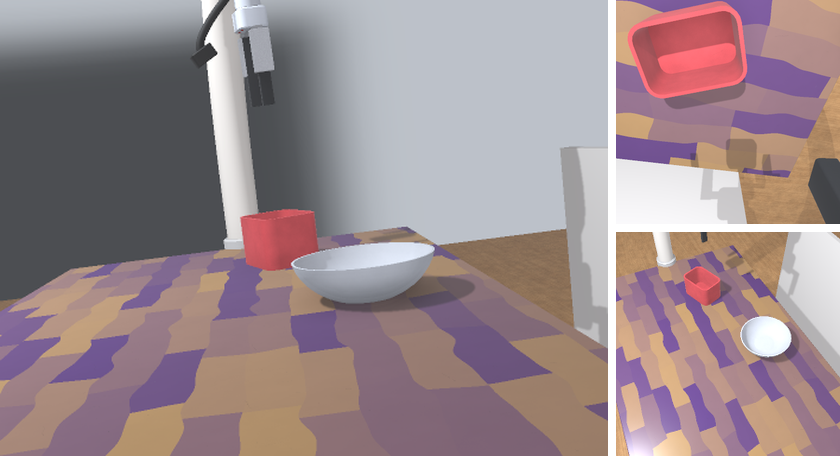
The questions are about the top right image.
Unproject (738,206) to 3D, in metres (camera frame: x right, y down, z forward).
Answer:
(0.041, 0.361, 0.830)

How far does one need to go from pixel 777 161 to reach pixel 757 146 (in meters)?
0.07

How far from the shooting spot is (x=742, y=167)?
490 millimetres

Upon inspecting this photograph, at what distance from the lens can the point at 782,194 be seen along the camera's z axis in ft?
5.33

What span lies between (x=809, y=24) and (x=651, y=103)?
0.30 meters

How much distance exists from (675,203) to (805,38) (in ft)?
2.27

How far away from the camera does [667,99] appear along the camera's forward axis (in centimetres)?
38.9

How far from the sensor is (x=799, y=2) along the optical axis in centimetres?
32.8

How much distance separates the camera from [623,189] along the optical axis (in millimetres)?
776

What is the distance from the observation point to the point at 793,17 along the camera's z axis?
1.109 ft

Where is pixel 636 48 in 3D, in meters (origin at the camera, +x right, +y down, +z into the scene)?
(-0.114, -0.079, 0.264)

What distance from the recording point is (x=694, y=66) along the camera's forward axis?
360 millimetres

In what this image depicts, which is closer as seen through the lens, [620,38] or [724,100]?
[620,38]

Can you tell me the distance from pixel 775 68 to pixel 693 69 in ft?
0.46

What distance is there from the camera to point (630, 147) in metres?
0.44

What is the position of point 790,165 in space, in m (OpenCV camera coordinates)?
(0.142, 0.122, 0.499)

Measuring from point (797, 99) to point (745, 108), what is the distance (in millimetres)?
98

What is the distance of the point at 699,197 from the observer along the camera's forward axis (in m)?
0.82

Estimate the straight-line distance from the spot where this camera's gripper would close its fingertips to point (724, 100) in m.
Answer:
0.29

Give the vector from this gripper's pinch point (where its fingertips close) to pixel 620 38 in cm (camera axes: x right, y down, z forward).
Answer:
(-15.7, -14.4, 21.9)

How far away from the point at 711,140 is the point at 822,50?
260mm
